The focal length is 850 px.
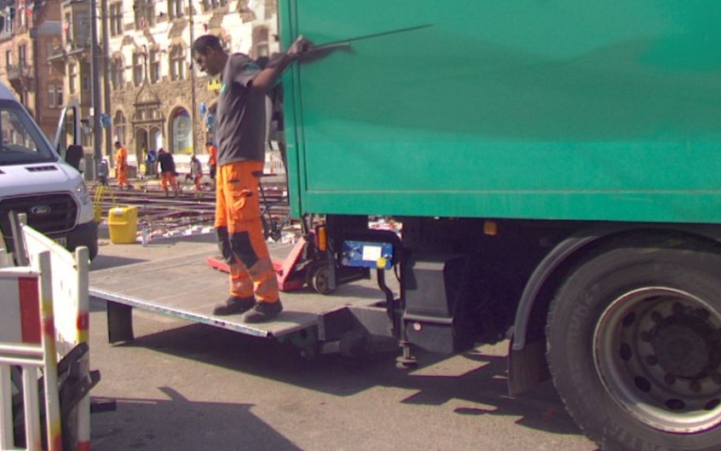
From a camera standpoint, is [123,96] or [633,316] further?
[123,96]

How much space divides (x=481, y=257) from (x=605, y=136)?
4.49 feet

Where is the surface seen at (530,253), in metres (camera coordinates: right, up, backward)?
(0.76, -0.12, -4.17)

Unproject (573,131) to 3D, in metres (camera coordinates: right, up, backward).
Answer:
(0.89, 0.40, -3.84)

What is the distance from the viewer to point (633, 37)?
3652mm

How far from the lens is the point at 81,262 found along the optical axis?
8.27 metres

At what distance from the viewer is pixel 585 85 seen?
379 cm

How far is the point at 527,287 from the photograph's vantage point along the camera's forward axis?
187 inches

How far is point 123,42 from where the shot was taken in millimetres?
54868

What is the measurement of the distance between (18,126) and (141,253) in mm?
3314

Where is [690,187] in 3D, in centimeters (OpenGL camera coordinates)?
(127, 15, -361)

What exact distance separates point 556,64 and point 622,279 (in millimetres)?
927

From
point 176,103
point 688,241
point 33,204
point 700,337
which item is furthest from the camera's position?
point 176,103

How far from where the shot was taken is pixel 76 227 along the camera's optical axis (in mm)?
8542

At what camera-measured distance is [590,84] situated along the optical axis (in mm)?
3773

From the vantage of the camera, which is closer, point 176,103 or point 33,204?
point 33,204

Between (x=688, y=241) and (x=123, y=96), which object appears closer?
(x=688, y=241)

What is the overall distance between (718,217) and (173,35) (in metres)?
49.8

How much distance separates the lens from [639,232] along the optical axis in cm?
370

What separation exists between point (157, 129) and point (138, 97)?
3146 mm

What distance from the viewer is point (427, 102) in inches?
167

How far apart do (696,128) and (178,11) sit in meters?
49.5

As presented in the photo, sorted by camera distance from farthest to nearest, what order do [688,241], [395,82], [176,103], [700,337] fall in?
[176,103] > [395,82] > [700,337] > [688,241]
